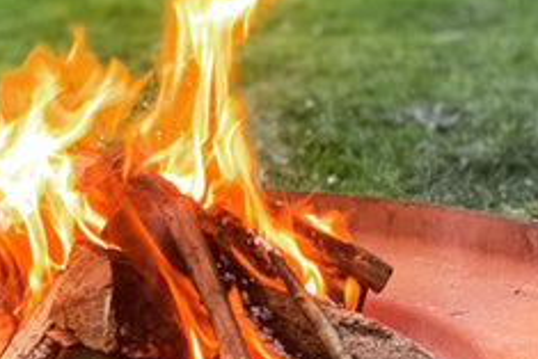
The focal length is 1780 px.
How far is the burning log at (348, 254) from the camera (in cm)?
294.9
